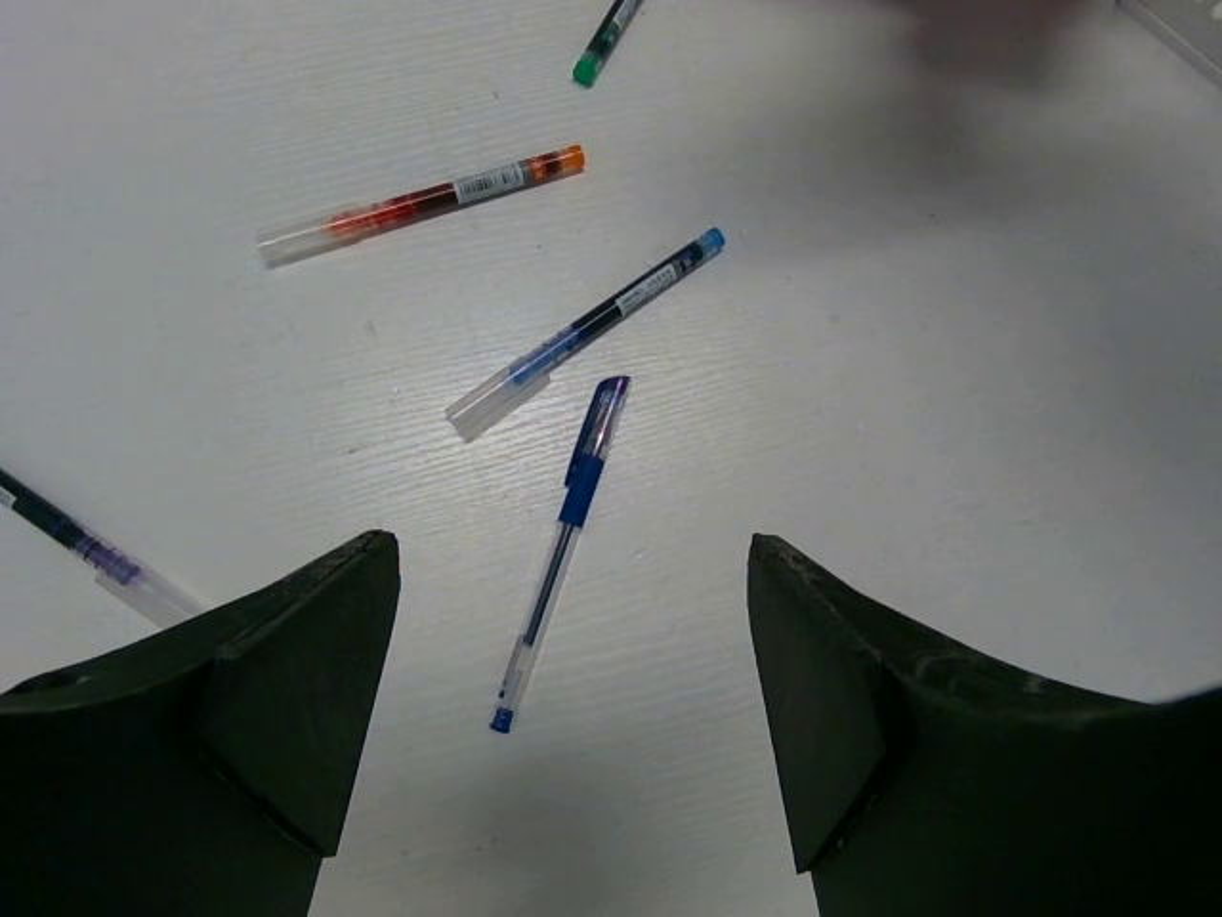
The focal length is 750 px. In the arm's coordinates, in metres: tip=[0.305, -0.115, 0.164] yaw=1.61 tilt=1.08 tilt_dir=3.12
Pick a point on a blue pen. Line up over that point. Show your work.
Blue pen: pixel (592, 449)
Spot straight below the gripper: (541, 578)
Offset right in the picture ≈ 0.020 m
Offset up in the picture ≈ 0.052 m
Picture right, in the arm's axes = (cos(yaw), sin(yaw)) = (cos(1.61), sin(1.61)) = (-0.039, 0.999)
Picture up, in the arm's axes = (-sin(yaw), cos(yaw)) = (-0.999, -0.039)
Move = offset right · picture right + offset up · picture up = 0.020 · (-0.039, 0.999) + 0.052 · (-0.999, -0.039) = (-0.053, 0.018) m
New position = tip + move = (0.305, -0.115) + (-0.053, 0.018) = (0.252, -0.097) m
Length of the move = √((-0.053)² + 0.018²) = 0.056 m
Lined up before the move (within 0.02 m)? 0.056 ≥ 0.02, so no
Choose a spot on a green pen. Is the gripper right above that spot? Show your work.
Green pen: pixel (608, 42)
Spot straight below the gripper: (541, 578)
Offset right in the picture ≈ 0.024 m
Offset up in the picture ≈ 0.236 m
Picture right, in the arm's axes = (cos(yaw), sin(yaw)) = (cos(1.61), sin(1.61)) = (-0.039, 0.999)
Picture up, in the arm's axes = (-sin(yaw), cos(yaw)) = (-0.999, -0.039)
Move = offset right · picture right + offset up · picture up = 0.024 · (-0.039, 0.999) + 0.236 · (-0.999, -0.039) = (-0.237, 0.015) m
New position = tip + move = (0.305, -0.115) + (-0.237, 0.015) = (0.068, -0.100) m
Length of the move = √((-0.237)² + 0.015²) = 0.237 m
Lined up (within 0.02 m)? 0.237 ≥ 0.02, so no
